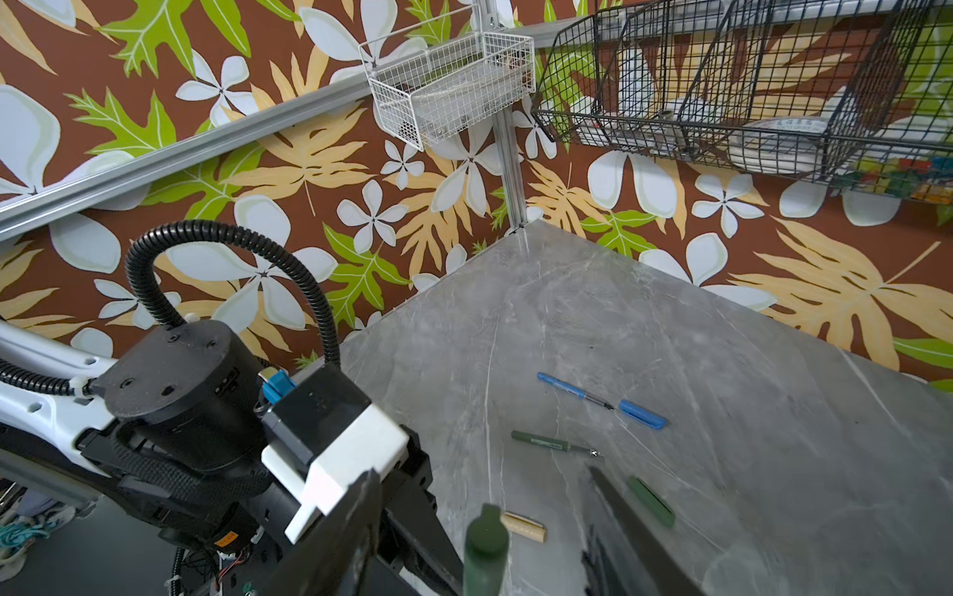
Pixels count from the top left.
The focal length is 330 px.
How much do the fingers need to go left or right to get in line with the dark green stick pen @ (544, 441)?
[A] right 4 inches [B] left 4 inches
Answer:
A
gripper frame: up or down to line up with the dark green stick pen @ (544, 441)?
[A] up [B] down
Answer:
B
